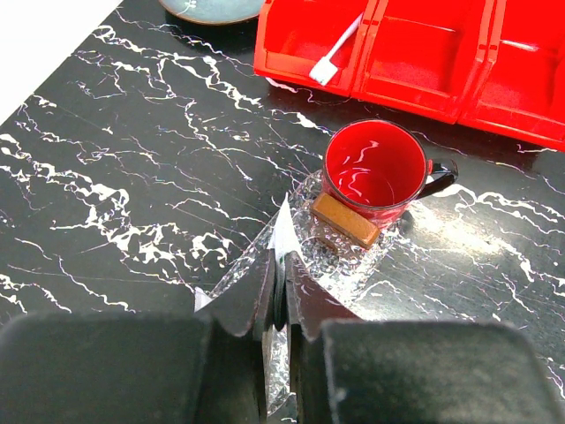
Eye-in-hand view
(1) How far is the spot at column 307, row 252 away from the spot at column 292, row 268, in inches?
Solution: 6.7 in
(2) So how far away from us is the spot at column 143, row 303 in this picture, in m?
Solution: 0.346 m
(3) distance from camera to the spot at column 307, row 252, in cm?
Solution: 28.5 cm
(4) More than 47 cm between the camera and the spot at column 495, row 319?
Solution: no
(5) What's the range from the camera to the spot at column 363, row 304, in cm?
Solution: 33.7 cm
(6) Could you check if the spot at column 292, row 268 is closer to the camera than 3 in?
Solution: no
